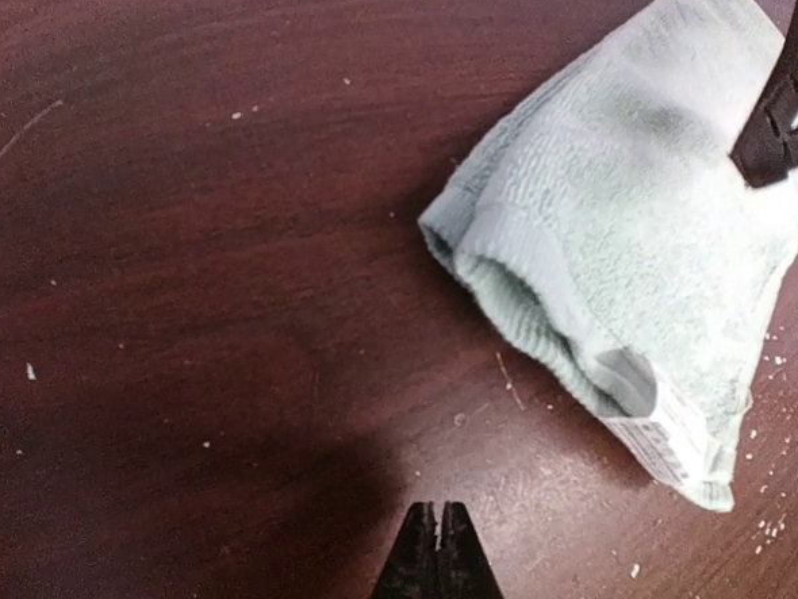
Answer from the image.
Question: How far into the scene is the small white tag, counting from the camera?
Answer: 9.7 cm

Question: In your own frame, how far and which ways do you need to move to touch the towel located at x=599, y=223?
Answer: 4.6 cm to the right, 5.3 cm up, 5.6 cm forward

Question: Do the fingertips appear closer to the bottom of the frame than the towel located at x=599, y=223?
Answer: yes

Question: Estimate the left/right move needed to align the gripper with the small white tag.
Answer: 5.7 cm to the right

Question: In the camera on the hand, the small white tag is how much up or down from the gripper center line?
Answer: 1.3 cm up

